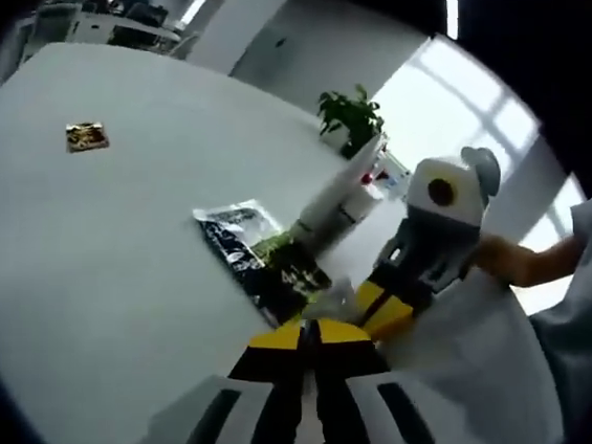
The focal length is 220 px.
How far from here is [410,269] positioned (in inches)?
6.59

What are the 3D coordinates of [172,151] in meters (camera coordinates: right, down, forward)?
(-0.182, -0.102, 0.277)

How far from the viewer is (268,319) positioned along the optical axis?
19.3 cm

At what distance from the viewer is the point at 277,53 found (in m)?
2.636

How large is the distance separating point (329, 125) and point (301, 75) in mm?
2185

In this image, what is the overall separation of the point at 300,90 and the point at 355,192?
292.7cm

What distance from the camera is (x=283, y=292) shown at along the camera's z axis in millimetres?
226

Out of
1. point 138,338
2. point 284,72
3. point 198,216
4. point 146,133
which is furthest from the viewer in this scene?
point 284,72

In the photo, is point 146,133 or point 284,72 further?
point 284,72

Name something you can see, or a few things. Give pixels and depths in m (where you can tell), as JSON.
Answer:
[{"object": "small brown packet", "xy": [87, 136]}, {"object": "flat black-and-green packet", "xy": [260, 257], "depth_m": 0.243}, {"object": "white table", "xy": [122, 240], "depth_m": 0.152}, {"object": "potted plant", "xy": [350, 114], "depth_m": 0.928}]

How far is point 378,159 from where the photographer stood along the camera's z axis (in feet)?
0.908

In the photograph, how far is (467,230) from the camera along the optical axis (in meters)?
0.146

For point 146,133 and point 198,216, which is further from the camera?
point 146,133

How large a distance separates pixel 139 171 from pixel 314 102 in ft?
9.217

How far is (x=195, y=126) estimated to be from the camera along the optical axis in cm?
36.9

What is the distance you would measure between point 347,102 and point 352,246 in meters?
0.830

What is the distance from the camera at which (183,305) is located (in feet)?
0.509

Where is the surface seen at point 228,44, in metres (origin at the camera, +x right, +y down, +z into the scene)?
(-0.872, -2.222, 2.037)
